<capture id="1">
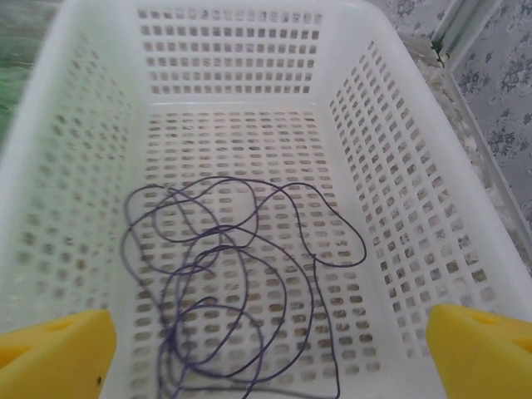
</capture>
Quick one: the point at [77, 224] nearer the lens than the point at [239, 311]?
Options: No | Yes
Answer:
Yes
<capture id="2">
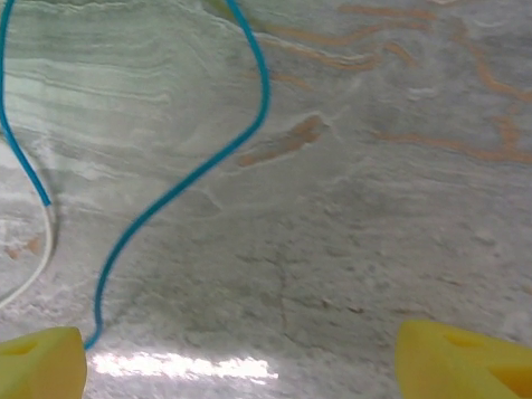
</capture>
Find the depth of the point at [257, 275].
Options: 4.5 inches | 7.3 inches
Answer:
4.5 inches
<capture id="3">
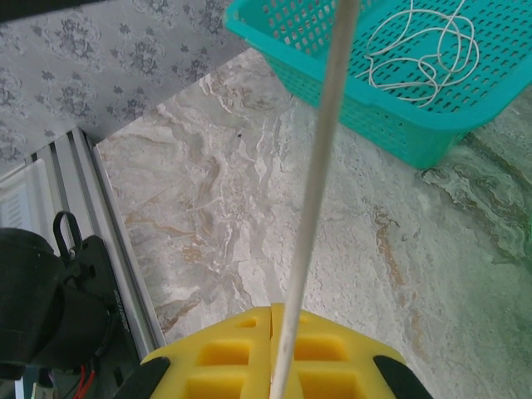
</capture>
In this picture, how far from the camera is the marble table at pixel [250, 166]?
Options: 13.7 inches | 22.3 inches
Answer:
13.7 inches
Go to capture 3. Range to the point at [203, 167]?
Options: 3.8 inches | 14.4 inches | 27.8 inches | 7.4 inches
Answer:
14.4 inches
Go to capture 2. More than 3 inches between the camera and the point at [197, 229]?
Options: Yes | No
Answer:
Yes
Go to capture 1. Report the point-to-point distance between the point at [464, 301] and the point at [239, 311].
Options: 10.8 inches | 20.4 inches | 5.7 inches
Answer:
5.7 inches
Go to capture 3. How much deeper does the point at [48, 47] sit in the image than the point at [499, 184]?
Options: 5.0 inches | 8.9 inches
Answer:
5.0 inches
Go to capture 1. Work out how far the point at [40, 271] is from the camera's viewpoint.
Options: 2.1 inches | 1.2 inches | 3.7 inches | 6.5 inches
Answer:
6.5 inches
